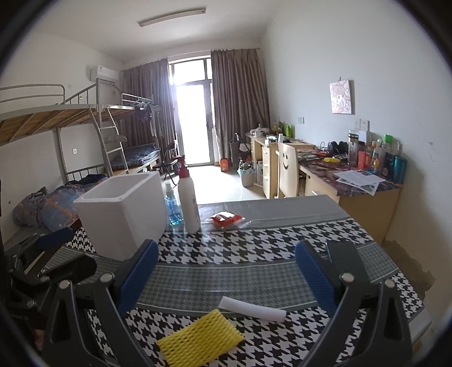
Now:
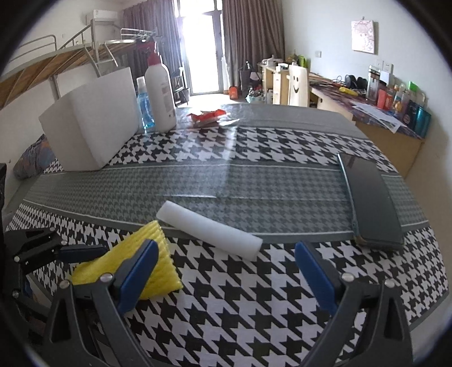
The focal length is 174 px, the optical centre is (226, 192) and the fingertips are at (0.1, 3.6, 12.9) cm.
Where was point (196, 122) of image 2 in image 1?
[220, 227]
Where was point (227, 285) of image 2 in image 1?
[271, 336]
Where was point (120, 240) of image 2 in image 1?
[192, 322]
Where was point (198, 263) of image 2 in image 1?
[252, 328]
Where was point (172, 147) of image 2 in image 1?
[206, 250]
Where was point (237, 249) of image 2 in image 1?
[273, 318]
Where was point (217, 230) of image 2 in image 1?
[260, 310]
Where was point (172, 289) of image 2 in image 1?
[241, 344]
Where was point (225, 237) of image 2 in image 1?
[265, 313]
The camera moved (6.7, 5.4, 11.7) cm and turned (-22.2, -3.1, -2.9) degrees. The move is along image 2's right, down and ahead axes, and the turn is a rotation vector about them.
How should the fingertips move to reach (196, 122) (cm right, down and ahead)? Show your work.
Match in image 1: (220, 227)
Lens distortion: too large to triangulate
Depth by eye ≈ 31.0 cm
Right of the camera ≈ -5.8 cm
Down from the camera ≈ -13.5 cm
Offset = (right, down, depth) − fingertips = (-5.8, -13.5, 31.0) − (0.1, 3.6, 12.9) = (-5.9, -17.1, 18.1) cm
Between the fingers? no
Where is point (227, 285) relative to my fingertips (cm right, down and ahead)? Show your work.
Match in image 1: (271, 336)
Lens distortion: too large to triangulate
Depth by eye ≈ 12.3 cm
Right of the camera ≈ 0.1 cm
Down from the camera ≈ 7.3 cm
Offset = (right, down, depth) − fingertips = (0.1, 7.3, 12.3) − (0.1, 3.6, 12.9) = (0.0, 3.7, -0.6) cm
Between the fingers? no
